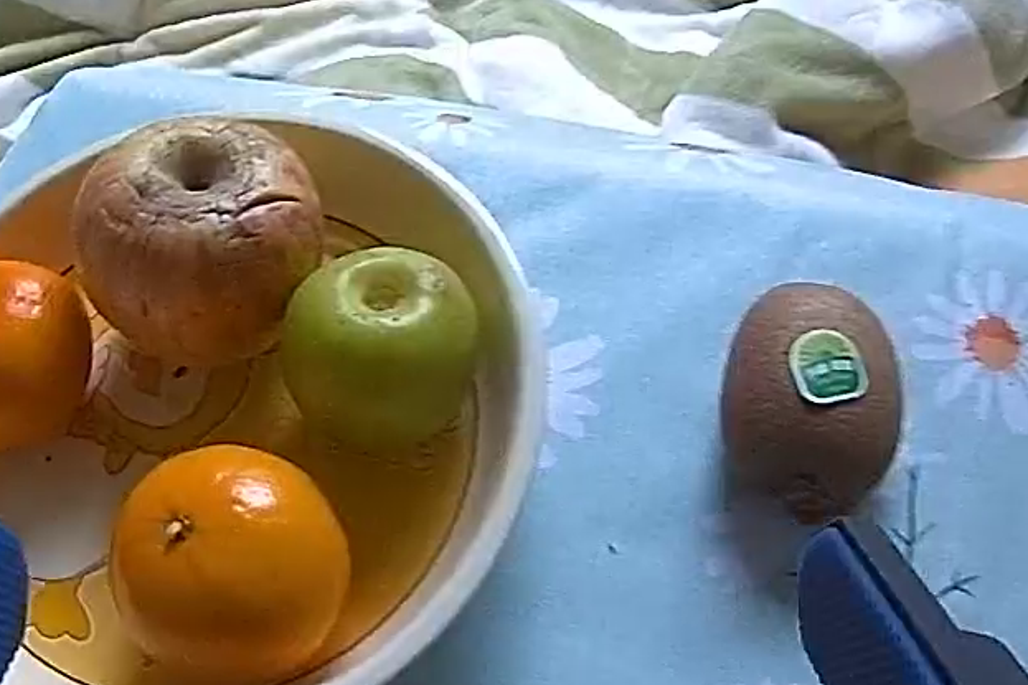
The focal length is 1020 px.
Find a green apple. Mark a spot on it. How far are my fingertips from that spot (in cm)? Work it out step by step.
Where the fingertips would meet: pixel (411, 533), depth ≈ 12.9 cm
Green apple: pixel (381, 344), depth ≈ 24.1 cm
Forward = object depth − fingertip depth = 24.1 − 12.9 = 11.2 cm
Right of the fingertips ≈ -0.6 cm
Down from the fingertips ≈ -1.5 cm
Distance = √(forward² + right² + down²) = √(11.2² + (-0.6)² + (-1.5)²) = 11.3 cm
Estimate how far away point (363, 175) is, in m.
0.305
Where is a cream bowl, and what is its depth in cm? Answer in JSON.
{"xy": [502, 448], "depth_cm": 24.2}
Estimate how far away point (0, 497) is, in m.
0.282
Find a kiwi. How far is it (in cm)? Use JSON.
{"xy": [811, 390], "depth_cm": 23.3}
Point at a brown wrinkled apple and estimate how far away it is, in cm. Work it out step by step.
Location: (200, 236)
Edge pixels: (88, 297), (315, 184)
Apparent span = √((315 − 88)² + (297 − 184)²) = 254 px
Real span ≈ 6.8 cm
Depth = focal length × real span ÷ apparent span = 1020 × 6.8 ÷ 254 = 27.3 cm
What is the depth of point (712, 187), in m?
0.318
